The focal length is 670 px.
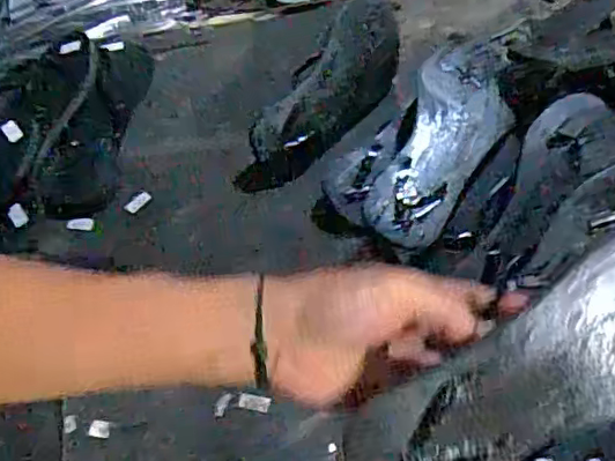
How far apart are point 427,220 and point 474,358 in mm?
217

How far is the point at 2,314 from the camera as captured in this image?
0.326 metres

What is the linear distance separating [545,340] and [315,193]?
1.007ft

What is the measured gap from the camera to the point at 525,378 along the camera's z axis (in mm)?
336

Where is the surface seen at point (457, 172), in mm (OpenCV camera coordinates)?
(126, -49, 560)

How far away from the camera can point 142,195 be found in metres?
0.643

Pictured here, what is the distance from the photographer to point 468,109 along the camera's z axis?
0.592 m

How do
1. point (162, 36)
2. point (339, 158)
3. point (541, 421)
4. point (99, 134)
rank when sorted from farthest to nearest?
point (162, 36) > point (99, 134) > point (339, 158) > point (541, 421)

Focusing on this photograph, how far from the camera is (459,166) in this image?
1.850ft

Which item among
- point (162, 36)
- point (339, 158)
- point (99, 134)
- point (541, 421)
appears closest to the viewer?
point (541, 421)

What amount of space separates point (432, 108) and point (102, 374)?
1.253ft

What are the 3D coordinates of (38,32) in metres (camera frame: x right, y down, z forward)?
(-0.316, -0.233, 0.780)

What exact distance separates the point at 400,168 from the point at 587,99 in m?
0.172

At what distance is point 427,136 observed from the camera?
0.573 metres

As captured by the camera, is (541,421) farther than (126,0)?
No

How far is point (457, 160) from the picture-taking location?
56.7cm

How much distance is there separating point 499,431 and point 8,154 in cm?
54.8

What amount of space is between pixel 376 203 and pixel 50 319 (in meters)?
0.291

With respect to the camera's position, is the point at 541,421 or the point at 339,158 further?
the point at 339,158

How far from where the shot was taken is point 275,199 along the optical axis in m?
0.613

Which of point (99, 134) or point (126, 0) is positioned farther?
point (126, 0)

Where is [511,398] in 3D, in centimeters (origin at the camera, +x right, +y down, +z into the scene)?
(10.3, 8.5, 33.8)

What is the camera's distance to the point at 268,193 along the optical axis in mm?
622
